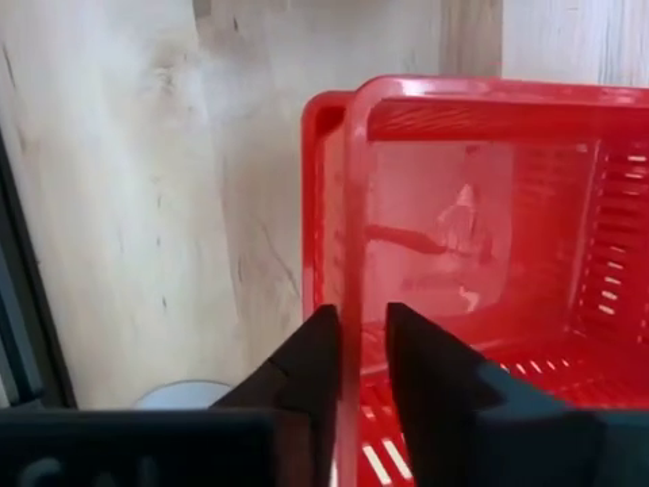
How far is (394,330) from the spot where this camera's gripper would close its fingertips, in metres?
0.02

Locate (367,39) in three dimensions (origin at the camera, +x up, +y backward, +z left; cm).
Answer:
(9.0, -19.5, -1.9)

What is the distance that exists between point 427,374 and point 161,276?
17.8 cm

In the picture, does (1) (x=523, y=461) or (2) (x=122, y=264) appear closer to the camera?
(1) (x=523, y=461)

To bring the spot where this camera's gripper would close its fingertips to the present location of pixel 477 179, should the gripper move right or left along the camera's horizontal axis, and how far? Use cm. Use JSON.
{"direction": "right", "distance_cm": 6.0}

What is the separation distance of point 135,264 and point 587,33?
0.24m

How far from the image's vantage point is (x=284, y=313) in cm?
22.7

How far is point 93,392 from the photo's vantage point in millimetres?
235

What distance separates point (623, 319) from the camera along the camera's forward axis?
0.20 m

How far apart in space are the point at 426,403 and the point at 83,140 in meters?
0.20

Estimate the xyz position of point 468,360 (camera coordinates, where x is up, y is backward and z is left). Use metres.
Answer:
(-0.020, -0.074, -0.024)

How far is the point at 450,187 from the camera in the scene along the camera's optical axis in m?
0.20

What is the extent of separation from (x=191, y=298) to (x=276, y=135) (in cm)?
9.2

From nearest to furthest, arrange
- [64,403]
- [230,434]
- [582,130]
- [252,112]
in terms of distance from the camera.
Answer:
[230,434]
[582,130]
[252,112]
[64,403]

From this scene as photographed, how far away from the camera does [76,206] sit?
0.21 meters

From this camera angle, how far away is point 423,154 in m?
0.19

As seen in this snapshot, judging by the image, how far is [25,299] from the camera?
0.689 feet

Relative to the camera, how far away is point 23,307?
209 millimetres

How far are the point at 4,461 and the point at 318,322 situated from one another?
0.202ft

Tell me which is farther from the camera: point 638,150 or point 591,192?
point 591,192

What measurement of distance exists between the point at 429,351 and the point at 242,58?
0.538 ft

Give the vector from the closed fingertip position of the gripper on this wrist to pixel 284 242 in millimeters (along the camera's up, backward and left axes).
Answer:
(21, -108, 29)

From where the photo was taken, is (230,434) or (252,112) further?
(252,112)

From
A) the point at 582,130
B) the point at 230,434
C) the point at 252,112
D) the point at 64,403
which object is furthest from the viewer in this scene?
the point at 64,403

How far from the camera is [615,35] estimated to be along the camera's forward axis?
0.20 metres

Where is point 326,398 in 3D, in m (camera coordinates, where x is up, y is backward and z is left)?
(-0.024, -0.068, 0.000)

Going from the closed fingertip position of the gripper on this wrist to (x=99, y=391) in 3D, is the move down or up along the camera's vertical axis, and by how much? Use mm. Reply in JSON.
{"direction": "down", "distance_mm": 60}
